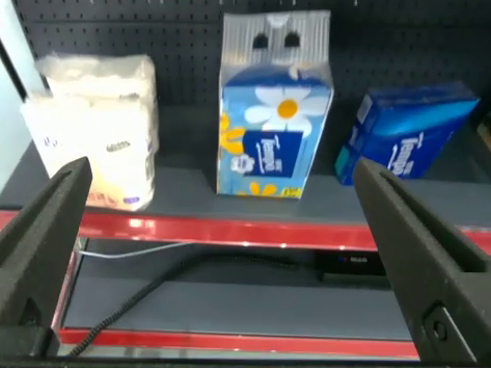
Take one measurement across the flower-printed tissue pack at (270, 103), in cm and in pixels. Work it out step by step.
True span ≈ 13.3 cm
Opposite edges: (220, 102), (329, 105)
Apparent span = √((329 − 220)² + (105 − 102)²) = 109 px
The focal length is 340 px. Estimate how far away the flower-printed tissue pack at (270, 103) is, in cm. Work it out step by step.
Depth = focal length × true span ÷ apparent span = 340 × 13.3 ÷ 109 = 41.5 cm
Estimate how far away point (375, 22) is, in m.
0.572
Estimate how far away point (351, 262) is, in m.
0.866
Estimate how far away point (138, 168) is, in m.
0.479
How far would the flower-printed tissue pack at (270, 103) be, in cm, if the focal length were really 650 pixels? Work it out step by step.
Depth = focal length × true span ÷ apparent span = 650 × 13.3 ÷ 109 = 79.3 cm
